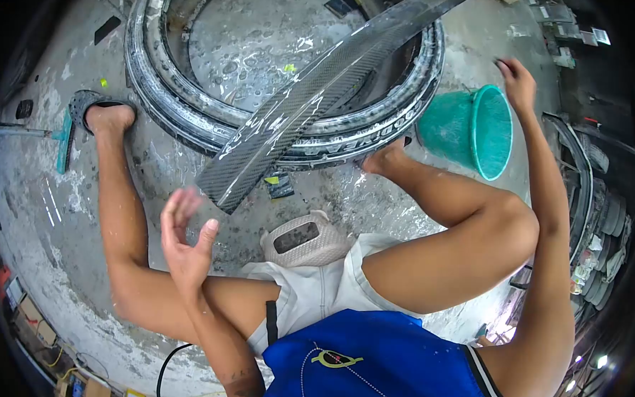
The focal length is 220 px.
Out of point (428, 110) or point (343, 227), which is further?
point (343, 227)

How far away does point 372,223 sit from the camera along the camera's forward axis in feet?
2.340

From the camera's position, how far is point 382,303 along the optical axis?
0.368 m

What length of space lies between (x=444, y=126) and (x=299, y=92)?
445 millimetres

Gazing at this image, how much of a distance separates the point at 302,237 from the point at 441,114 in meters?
0.553

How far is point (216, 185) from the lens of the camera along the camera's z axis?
0.296 metres

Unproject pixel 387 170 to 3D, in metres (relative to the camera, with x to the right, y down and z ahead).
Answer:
(0.174, -0.072, 0.525)

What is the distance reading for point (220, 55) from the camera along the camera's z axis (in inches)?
17.17

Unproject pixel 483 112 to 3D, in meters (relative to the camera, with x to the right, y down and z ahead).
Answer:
(0.548, -0.288, 0.528)

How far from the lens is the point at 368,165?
57.3 centimetres

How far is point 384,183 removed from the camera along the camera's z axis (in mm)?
692

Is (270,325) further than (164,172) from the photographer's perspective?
No

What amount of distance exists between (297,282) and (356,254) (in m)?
0.128

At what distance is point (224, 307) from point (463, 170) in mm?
990

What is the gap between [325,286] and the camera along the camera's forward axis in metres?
0.399

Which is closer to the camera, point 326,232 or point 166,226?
point 166,226

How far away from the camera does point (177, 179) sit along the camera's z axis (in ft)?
1.635

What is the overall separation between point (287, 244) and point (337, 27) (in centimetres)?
66.7

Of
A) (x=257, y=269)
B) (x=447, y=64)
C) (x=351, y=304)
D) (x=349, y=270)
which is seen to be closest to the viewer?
(x=351, y=304)

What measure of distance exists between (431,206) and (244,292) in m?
0.382

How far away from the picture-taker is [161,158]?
1.522 feet

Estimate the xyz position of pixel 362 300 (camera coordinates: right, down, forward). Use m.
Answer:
(0.084, 0.187, 0.368)

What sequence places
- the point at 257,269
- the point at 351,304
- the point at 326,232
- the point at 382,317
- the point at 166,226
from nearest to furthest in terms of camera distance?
1. the point at 166,226
2. the point at 382,317
3. the point at 351,304
4. the point at 257,269
5. the point at 326,232
